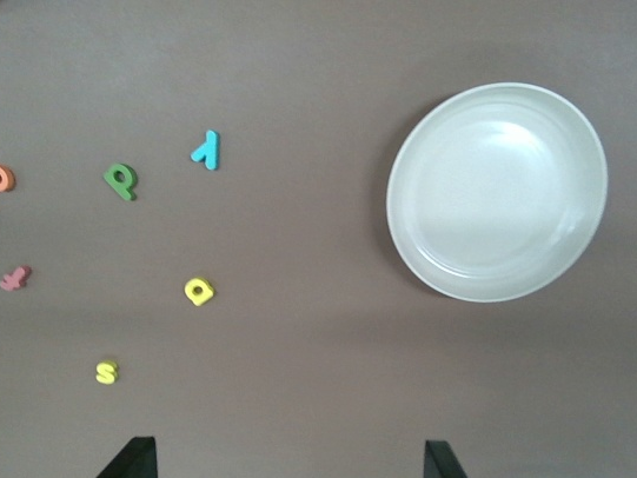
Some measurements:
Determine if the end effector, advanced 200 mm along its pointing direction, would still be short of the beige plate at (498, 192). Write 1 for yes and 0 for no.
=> 1
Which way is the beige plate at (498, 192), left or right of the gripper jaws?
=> right
